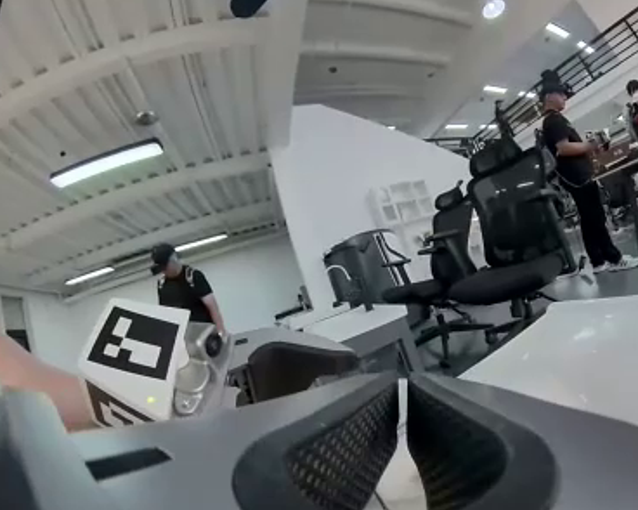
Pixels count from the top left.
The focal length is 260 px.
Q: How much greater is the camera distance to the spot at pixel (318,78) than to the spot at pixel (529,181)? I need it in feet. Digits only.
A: 16.6
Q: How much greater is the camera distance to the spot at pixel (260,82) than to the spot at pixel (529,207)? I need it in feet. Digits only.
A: 3.7
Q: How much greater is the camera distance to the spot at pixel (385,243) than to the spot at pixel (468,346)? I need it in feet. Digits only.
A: 3.6
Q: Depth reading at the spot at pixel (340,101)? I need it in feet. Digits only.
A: 22.4
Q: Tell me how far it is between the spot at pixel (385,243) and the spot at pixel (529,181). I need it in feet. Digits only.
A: 5.4
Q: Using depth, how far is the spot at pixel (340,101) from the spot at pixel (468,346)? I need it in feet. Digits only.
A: 24.0
